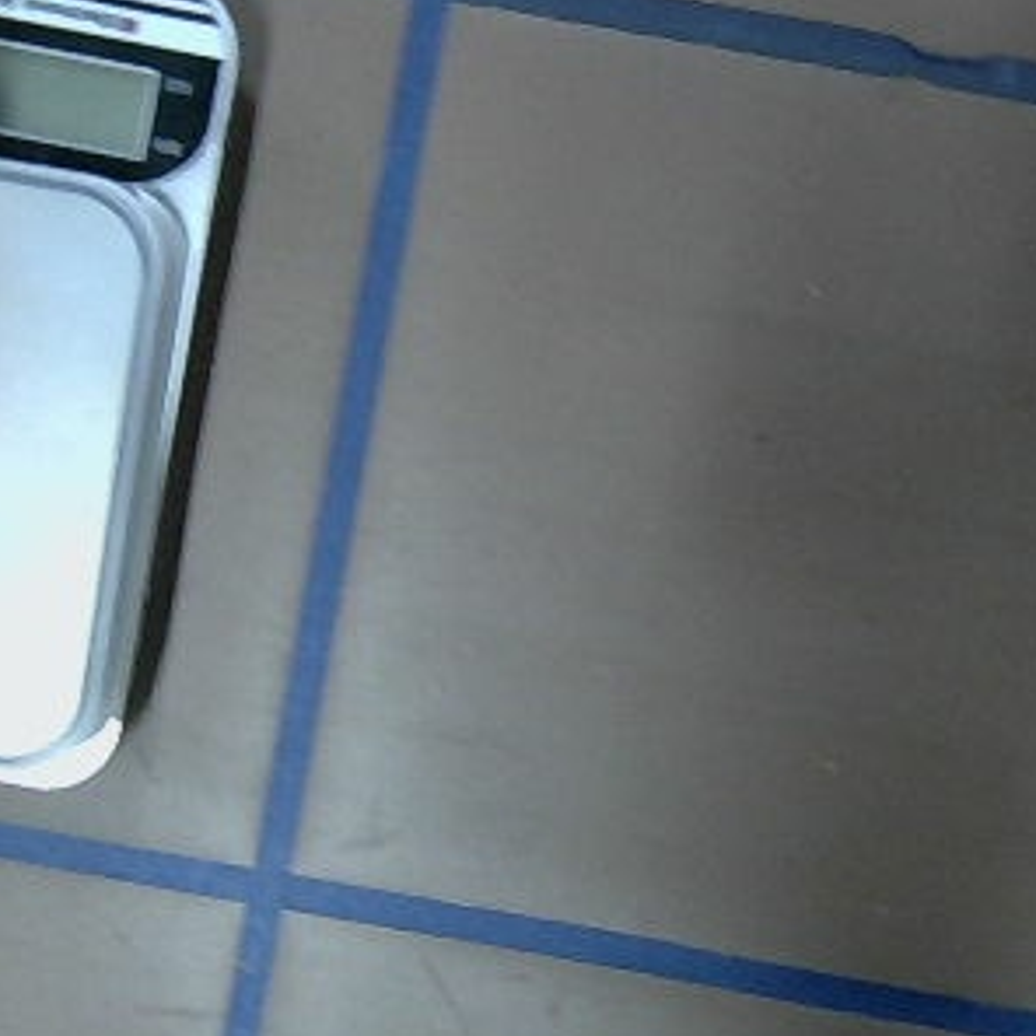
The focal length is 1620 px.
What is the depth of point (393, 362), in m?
0.41
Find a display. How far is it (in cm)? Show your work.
Pixel: (33, 92)
Edge pixels: (29, 142), (48, 49)
Size in the image = √((48 − 29)² + (142 − 49)²) = 95 px
True size ≈ 2.2 cm
Depth = focal length × true size ÷ size in the image = 1620 × 2.2 ÷ 95 = 37.5 cm
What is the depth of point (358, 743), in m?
0.43
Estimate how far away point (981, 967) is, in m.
0.43
